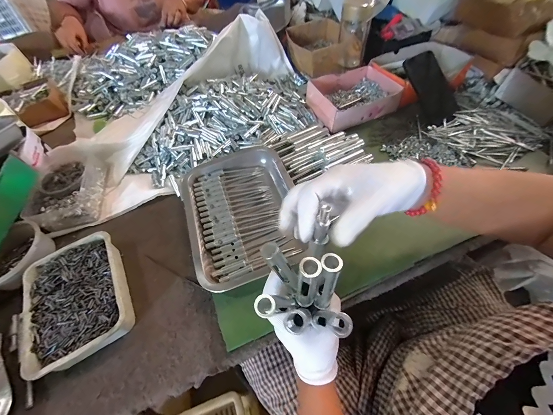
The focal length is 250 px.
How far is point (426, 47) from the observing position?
1.996 feet

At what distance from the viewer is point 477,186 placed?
0.904 feet

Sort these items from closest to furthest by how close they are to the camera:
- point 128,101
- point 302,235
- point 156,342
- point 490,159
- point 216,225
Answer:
point 302,235, point 156,342, point 216,225, point 490,159, point 128,101

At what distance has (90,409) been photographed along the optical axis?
11.71 inches

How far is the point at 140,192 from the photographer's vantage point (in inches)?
19.08

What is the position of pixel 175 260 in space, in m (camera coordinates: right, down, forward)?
(-0.171, 0.090, 0.414)

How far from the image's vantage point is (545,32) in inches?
19.19

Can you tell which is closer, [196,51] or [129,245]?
[129,245]

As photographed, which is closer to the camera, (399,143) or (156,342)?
(156,342)

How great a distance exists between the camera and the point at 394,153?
19.36 inches

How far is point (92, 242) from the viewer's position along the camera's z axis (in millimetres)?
397

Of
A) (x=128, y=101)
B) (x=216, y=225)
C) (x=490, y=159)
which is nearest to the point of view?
(x=216, y=225)

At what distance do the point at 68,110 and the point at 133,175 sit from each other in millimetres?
367

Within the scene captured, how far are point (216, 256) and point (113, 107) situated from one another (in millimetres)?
566

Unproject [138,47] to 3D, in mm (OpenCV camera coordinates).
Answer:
(-396, -460, 705)

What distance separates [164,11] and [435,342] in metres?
1.234

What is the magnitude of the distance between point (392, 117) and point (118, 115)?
69.7 cm

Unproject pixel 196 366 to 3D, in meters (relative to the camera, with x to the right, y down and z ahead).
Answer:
(-0.103, 0.204, 0.315)

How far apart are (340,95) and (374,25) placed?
0.276m

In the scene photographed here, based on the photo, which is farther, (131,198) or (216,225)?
(131,198)

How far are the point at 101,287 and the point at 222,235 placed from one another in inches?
7.26

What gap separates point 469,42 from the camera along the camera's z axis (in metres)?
0.602

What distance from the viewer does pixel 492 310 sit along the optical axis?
16.96 inches
